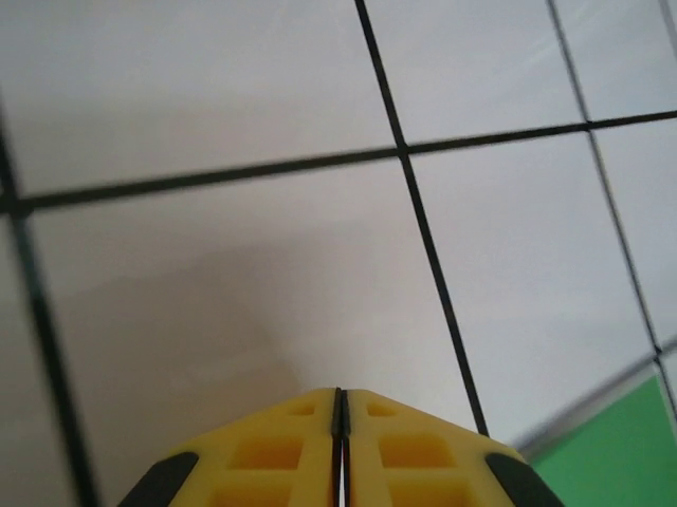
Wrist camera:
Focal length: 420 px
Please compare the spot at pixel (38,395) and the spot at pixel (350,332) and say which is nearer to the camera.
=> The spot at pixel (38,395).
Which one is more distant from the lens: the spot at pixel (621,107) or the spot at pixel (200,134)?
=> The spot at pixel (621,107).
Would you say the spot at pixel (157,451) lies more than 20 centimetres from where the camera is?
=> No.
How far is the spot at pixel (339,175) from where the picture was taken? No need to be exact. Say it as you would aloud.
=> Twelve centimetres.
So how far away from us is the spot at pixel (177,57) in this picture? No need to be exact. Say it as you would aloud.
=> Ten centimetres.
